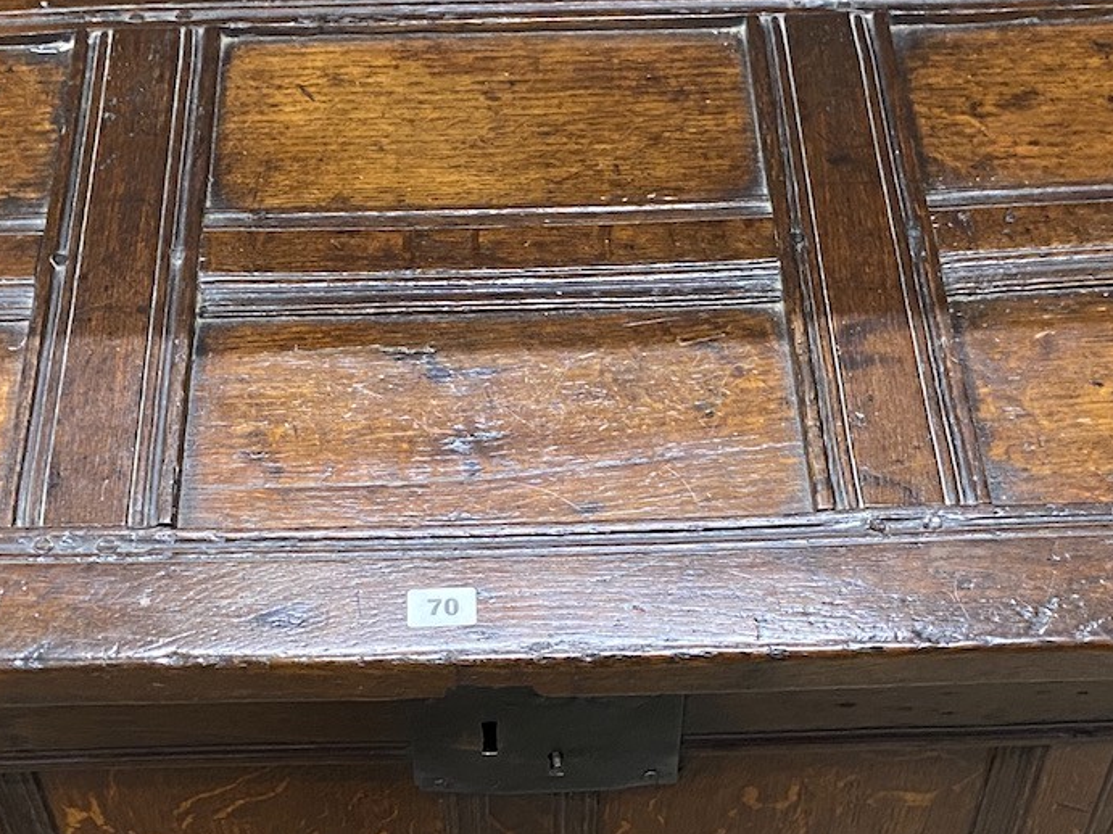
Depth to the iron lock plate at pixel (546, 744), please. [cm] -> It's 114.6 centimetres away.
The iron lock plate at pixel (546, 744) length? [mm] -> Roughly 136 millimetres at its longest.
